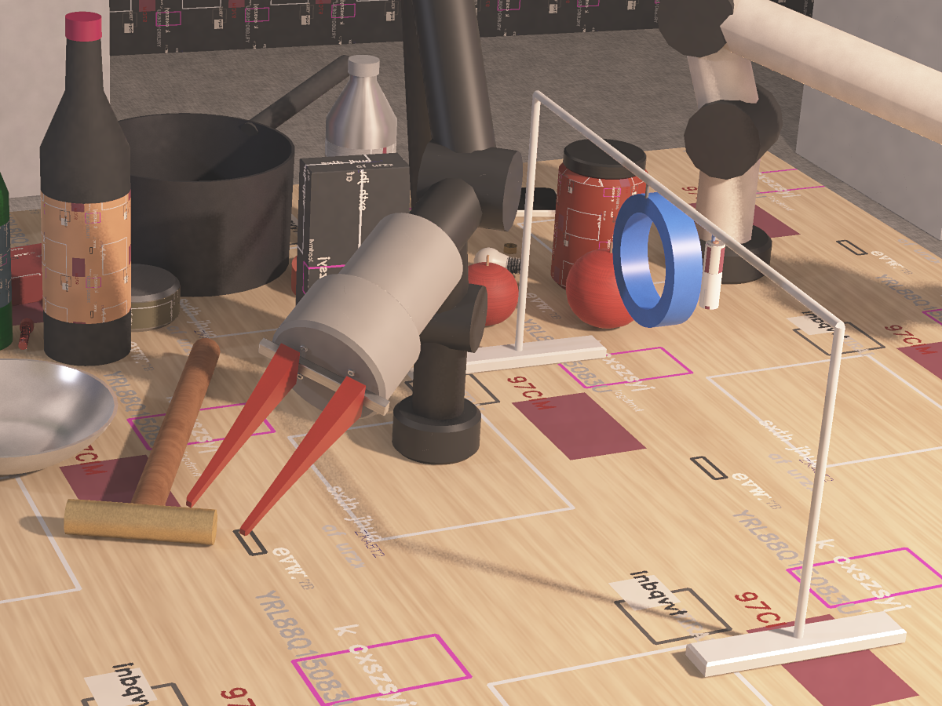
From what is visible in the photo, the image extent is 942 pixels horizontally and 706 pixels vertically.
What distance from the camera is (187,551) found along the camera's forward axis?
1670mm

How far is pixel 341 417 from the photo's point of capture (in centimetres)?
136.8

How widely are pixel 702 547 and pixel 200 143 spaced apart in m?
0.778

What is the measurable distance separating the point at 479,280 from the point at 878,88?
39.7 centimetres

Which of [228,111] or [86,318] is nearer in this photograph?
[86,318]

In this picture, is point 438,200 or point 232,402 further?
point 232,402

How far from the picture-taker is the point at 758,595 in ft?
5.444

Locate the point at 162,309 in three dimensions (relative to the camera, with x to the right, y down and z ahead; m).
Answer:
(-0.277, -0.039, 2.028)

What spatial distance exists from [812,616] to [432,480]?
333 millimetres

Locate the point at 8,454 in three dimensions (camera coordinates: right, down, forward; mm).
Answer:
(-366, 80, 1787)

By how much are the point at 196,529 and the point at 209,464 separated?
33.7cm

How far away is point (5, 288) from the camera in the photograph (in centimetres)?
196.0

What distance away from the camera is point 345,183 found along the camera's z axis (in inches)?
74.45

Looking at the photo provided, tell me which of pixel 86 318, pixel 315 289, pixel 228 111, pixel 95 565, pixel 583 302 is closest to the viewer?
pixel 315 289

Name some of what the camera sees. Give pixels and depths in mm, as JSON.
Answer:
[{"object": "battery", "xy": [712, 274], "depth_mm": 1646}]

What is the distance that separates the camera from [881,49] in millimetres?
2042

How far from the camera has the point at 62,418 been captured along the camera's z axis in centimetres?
184.0

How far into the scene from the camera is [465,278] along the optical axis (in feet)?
5.803
